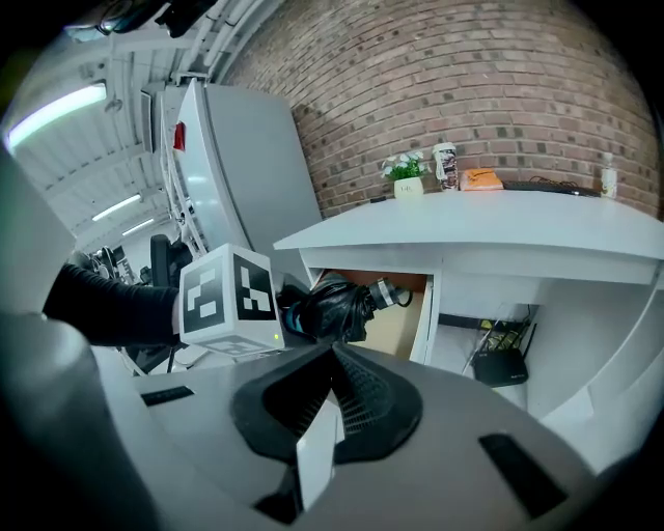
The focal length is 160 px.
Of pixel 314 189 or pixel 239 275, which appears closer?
pixel 239 275

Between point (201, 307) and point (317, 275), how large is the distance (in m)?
0.346

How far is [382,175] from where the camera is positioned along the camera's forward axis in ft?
1.966

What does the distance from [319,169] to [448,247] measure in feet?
2.894

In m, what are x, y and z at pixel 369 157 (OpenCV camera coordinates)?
(0.180, -0.526, 0.657)

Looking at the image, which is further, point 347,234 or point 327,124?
point 327,124

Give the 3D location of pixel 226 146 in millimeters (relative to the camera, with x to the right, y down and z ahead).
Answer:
(-405, -459, 447)

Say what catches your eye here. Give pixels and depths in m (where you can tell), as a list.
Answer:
- open wooden drawer (399,316)
- black router (499,364)
- umbrella (334,306): 0.199 m

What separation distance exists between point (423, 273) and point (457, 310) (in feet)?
2.284

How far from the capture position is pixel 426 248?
21.4cm

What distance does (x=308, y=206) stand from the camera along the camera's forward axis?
82.9cm

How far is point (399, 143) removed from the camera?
1.816ft

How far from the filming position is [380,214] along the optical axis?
36.5cm

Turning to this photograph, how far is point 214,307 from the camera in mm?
91

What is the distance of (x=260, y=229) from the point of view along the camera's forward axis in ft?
2.003

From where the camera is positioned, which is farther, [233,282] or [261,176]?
[261,176]

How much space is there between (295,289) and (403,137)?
0.758 metres

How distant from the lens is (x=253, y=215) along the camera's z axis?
579mm
